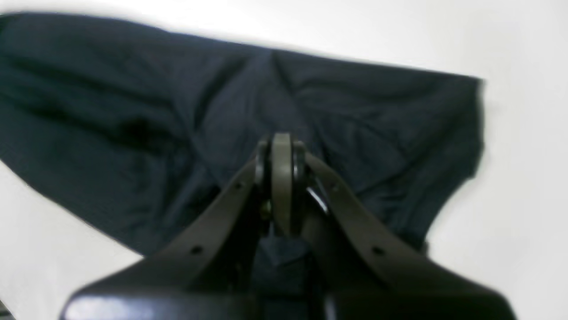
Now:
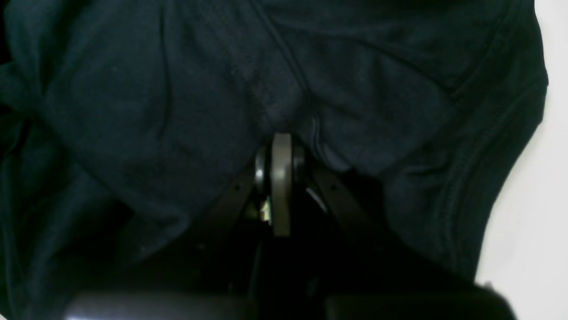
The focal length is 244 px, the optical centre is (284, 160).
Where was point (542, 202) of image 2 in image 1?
[452, 229]
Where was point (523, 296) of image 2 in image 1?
hidden
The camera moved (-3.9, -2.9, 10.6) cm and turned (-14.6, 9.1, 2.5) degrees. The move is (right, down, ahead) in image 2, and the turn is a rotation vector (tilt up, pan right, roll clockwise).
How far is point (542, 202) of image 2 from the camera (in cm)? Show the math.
Same point in image 1: (452, 229)
Lens distortion: small
Corrected for the turn = (452, 229) rotated by (14.6, -9.1, -2.5) degrees = (397, 156)
Disparity in x = 397 − 542 = -145 px
Pixels from centre = 397 − 284 = 113 px
Depth = (focal length × move right − pixels from centre × move ahead) / disparity = (244 × (-3.9) − 113 × 10.6) / (-145) = (-951.6 − 1197.8) / (-145) = -2149.4 / (-145) = 14.8 cm
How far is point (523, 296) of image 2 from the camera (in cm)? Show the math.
Same point in image 1: hidden, so can't triangulate
Depth ≈ 14.9 cm
